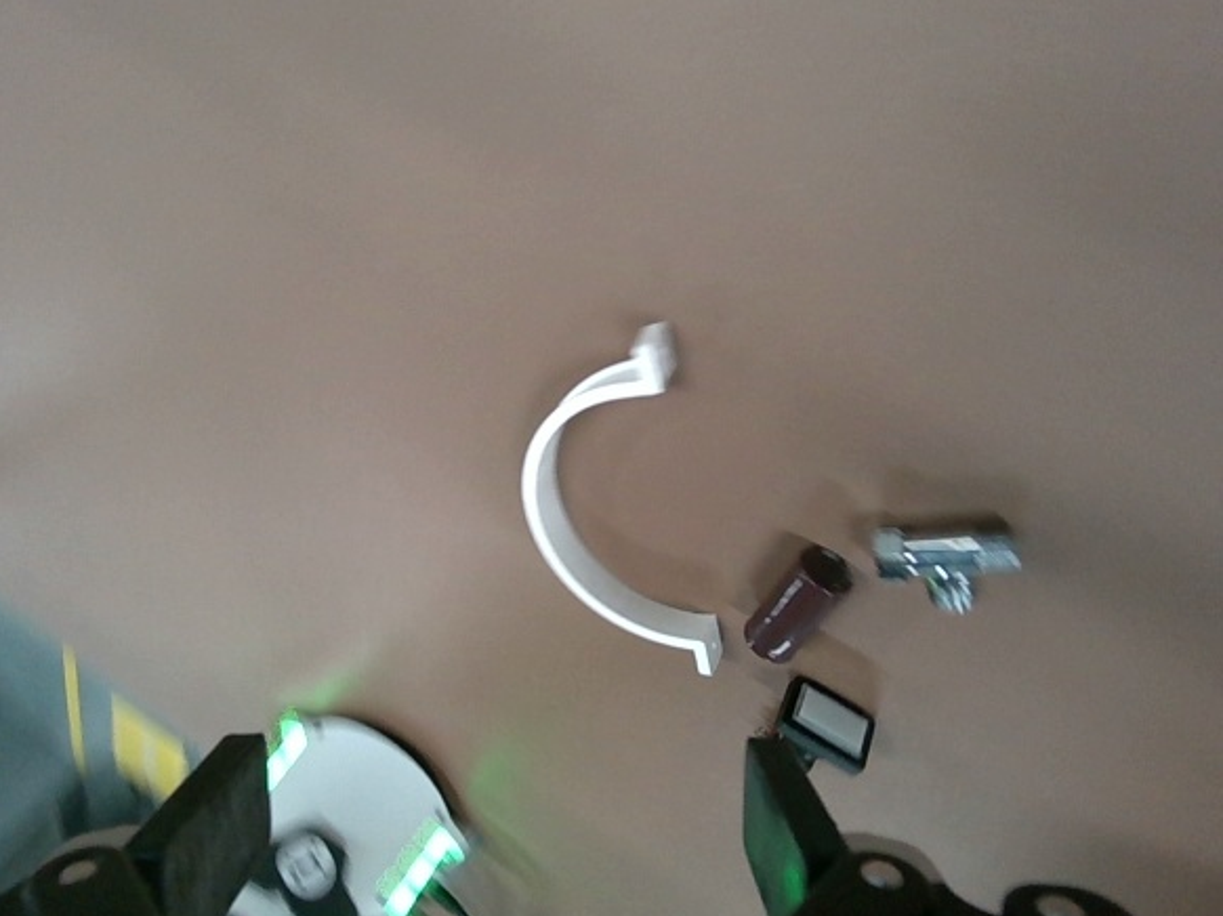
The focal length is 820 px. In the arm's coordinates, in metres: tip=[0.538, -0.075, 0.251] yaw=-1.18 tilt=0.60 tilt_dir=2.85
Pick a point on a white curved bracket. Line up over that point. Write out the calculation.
White curved bracket: pixel (641, 377)
Spot straight below the gripper: (758, 336)
Error right in the picture ≈ -0.048 m
Error up in the picture ≈ -0.020 m
Picture right, in the arm's axes = (cos(yaw), sin(yaw)) = (cos(-1.18), sin(-1.18)) = (0.381, -0.925)
Picture up, in the arm's axes = (-sin(yaw), cos(yaw)) = (0.925, 0.381)
Move = error right × picture right + error up × picture up = -0.048 × (0.381, -0.925) + (-0.020) × (0.925, 0.381) = (-0.037, 0.037) m
Target = tip + move = (0.538, -0.075) + (-0.037, 0.037) = (0.501, -0.038) m
Length of the move = √((-0.037)² + 0.037²) = 0.052 m
Lined up before moving (within 0.02 m)? 0.052 ≥ 0.02, so no
